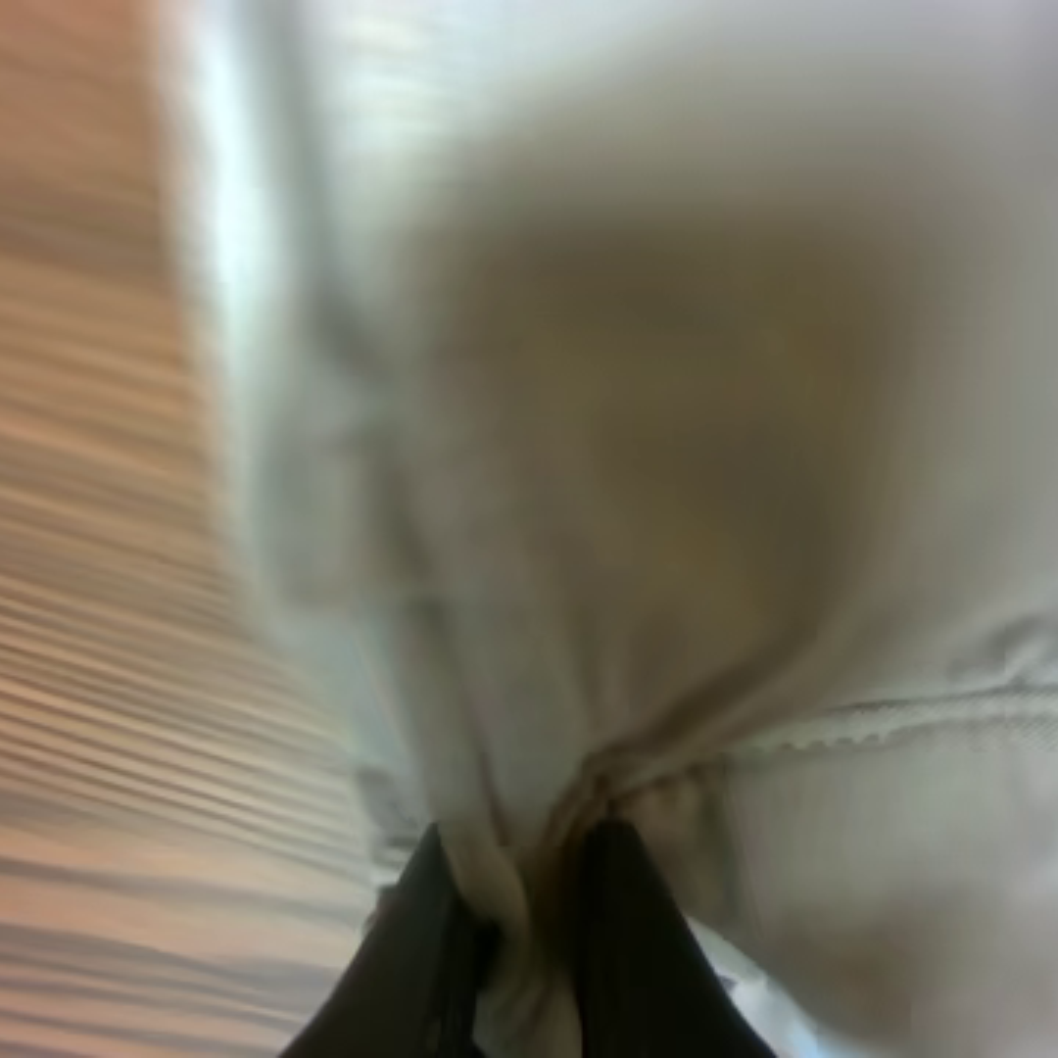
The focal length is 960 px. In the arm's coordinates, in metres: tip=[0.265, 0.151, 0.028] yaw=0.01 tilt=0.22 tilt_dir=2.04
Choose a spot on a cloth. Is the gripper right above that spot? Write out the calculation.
Cloth: pixel (844, 357)
Where the gripper would land: (554, 719)
Gap right in the image: about 0.035 m
Gap up in the image: about 0.050 m
Image right, in the arm's axes = (cos(yaw), sin(yaw)) = (cos(0.01), sin(0.01)) = (1.000, 0.010)
Image up, in the arm's axes = (-sin(yaw), cos(yaw)) = (-0.010, 1.000)
Move = gap right * image right + gap up * image up = 0.035 * (1.000, 0.010) + 0.050 * (-0.010, 1.000) = (0.035, 0.050) m
Target = tip + move = (0.265, 0.151) + (0.035, 0.050) = (0.300, 0.201) m
Distance to move = sqrt(0.035^2 + 0.050^2) = 0.061 m
Lined up (within 0.02 m)? 0.061 >= 0.02, so no
